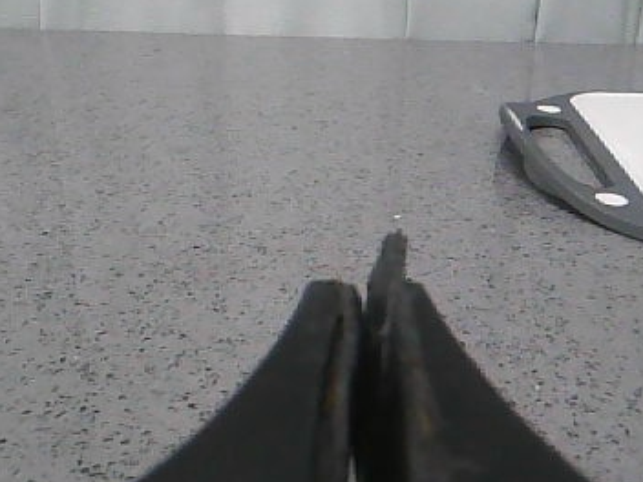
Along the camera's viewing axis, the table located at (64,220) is 41.8 centimeters out.
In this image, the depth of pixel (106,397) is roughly 29.5 centimeters.
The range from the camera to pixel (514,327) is 33.3 centimeters.
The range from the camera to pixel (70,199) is 44.0 centimeters.
